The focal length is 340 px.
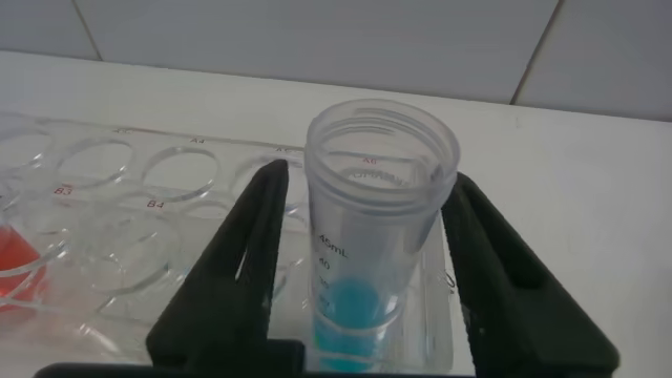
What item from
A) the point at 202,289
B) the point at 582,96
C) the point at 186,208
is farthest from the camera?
the point at 582,96

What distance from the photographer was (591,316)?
0.567ft

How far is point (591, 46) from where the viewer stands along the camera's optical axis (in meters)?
0.265

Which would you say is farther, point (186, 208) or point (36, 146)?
point (36, 146)

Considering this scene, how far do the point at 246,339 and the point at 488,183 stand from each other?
0.700 feet

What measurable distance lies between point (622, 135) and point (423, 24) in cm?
19.2

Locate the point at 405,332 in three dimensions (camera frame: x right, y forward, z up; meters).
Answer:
(0.035, 0.164, -0.067)

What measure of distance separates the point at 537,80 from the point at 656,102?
0.342ft

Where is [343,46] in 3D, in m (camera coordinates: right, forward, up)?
(0.009, 0.293, 0.126)

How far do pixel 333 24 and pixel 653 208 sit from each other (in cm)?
26.9

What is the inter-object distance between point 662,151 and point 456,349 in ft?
0.842

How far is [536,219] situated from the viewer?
216 mm

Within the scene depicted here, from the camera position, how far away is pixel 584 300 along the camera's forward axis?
0.179 m

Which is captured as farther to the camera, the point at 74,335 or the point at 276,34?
the point at 276,34

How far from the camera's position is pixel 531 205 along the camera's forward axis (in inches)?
8.86

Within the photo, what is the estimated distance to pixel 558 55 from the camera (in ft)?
0.896

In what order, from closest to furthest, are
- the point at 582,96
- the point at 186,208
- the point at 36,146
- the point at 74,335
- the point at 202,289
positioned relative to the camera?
1. the point at 202,289
2. the point at 74,335
3. the point at 186,208
4. the point at 36,146
5. the point at 582,96

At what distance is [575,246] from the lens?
0.203 metres

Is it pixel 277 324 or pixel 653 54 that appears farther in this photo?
pixel 653 54

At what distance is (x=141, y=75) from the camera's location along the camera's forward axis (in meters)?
0.321

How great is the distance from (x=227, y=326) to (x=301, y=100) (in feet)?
0.836

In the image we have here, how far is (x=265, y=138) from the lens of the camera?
26.4 cm

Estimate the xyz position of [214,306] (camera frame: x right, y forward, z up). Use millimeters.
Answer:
(-27, 76, -26)
